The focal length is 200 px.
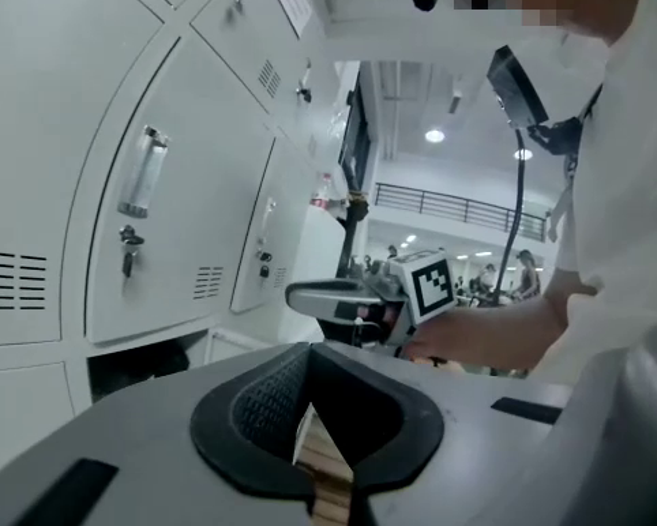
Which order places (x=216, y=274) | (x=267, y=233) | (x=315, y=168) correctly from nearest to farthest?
(x=216, y=274) < (x=267, y=233) < (x=315, y=168)

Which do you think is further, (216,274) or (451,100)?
(451,100)

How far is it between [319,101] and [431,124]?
5385 millimetres

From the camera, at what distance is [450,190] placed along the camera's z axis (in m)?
5.354

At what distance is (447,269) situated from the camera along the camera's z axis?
22.3 centimetres

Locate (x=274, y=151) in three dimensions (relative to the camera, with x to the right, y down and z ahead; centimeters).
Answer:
(-12.4, -26.3, 43.2)

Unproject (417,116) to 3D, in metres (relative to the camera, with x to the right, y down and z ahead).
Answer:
(2.263, -3.491, 4.148)

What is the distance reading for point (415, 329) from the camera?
0.719ft

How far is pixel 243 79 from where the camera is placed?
0.896 feet

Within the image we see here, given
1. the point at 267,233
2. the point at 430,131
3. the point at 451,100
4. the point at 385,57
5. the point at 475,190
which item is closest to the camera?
the point at 267,233

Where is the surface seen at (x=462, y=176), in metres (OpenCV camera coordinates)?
(3.986, -2.432, 5.242)

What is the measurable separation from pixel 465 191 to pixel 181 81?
6795 mm

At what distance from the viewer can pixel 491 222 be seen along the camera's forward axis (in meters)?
5.049

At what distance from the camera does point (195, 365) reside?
1.392 ft

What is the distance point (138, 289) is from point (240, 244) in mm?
227

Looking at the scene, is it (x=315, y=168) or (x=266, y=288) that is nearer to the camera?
(x=266, y=288)

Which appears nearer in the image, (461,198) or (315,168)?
(315,168)

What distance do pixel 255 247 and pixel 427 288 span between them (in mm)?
376

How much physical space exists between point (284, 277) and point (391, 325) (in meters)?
0.487

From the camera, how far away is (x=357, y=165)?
4726mm

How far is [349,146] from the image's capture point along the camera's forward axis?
345.0 centimetres

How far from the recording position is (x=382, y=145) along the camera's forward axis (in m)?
5.455

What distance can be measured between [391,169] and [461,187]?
6.922ft
